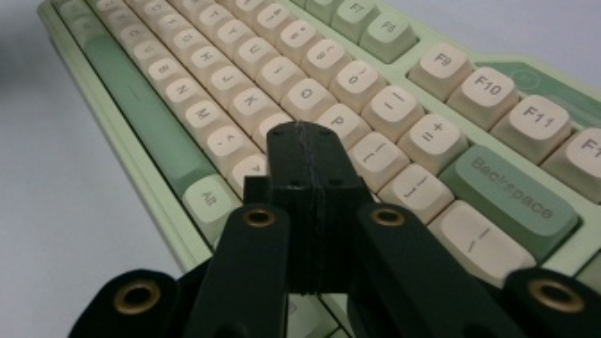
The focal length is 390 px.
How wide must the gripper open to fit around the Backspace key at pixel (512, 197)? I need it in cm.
1.8 cm
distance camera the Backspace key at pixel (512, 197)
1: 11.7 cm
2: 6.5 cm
1
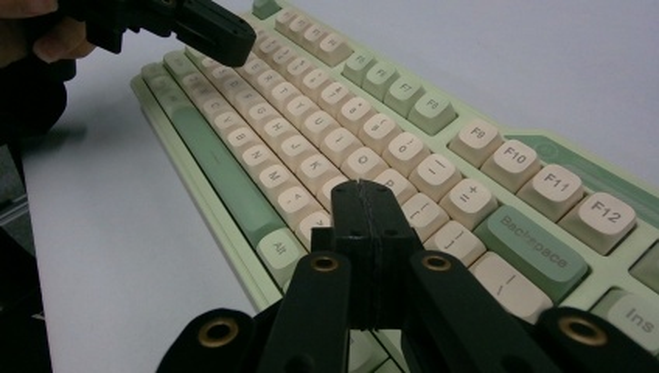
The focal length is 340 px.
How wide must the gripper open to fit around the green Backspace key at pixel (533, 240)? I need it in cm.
1.7 cm
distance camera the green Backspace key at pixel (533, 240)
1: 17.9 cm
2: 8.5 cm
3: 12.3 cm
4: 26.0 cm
3
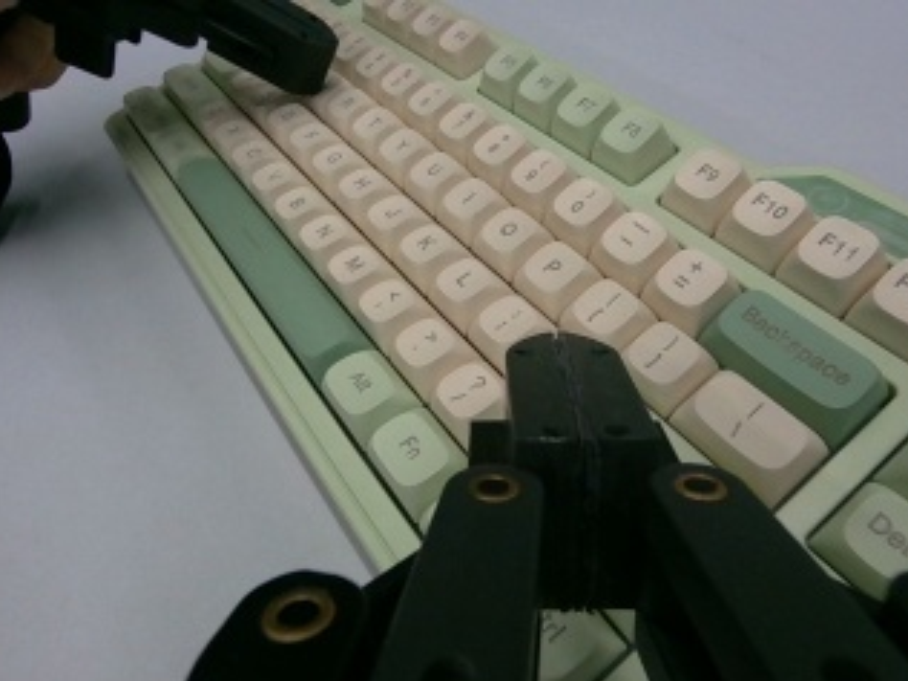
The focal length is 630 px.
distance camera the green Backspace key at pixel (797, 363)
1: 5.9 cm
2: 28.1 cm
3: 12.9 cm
3
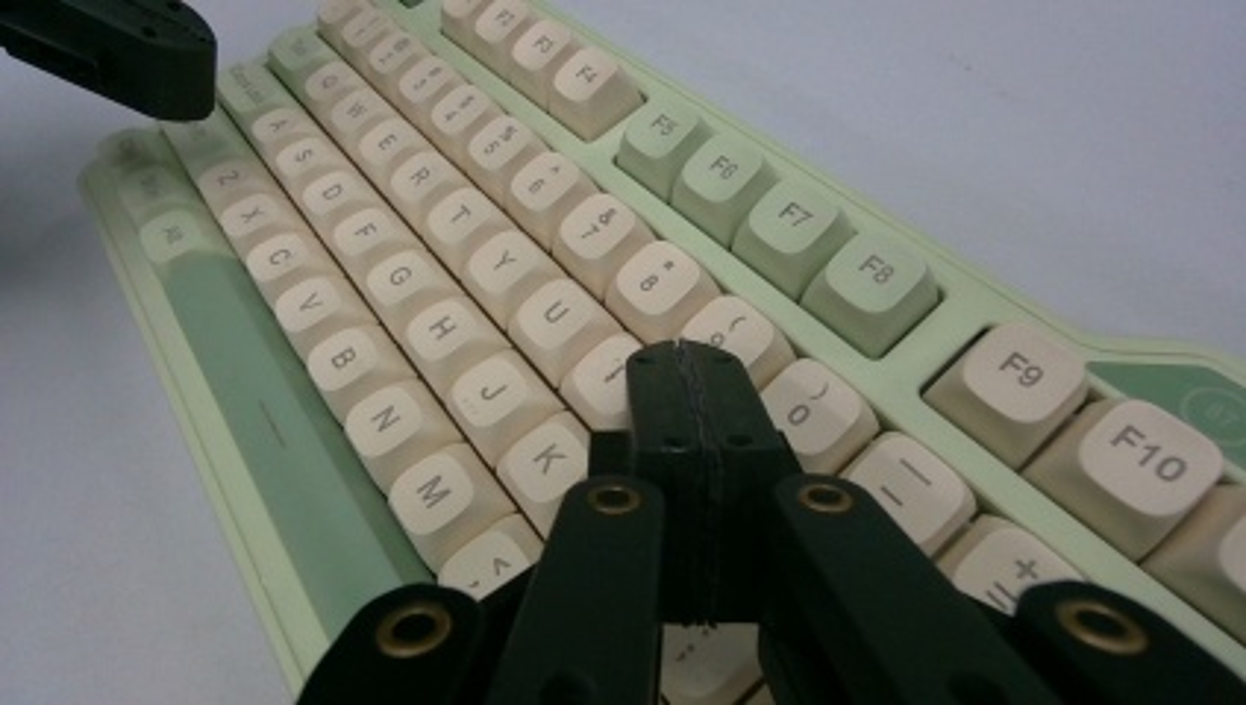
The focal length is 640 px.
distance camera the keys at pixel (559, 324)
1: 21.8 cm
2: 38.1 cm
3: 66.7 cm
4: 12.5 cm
4
